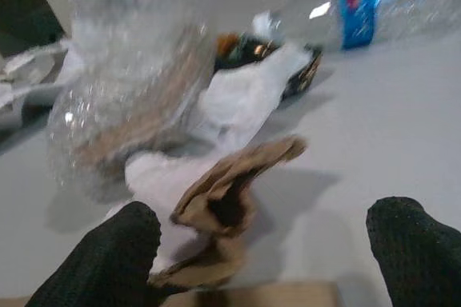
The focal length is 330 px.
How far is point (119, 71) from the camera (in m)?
0.184
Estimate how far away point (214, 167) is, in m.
0.118
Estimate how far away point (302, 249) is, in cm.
12.5
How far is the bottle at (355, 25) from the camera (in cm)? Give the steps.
Physical size ≈ 15.0 cm
Opposite edges: (253, 25), (459, 25)
Size in the image = 459 - 253 = 206 px
Distance from the camera = focal length × physical size / size in the image = 330 × 15.0 / 206 = 24.0 cm
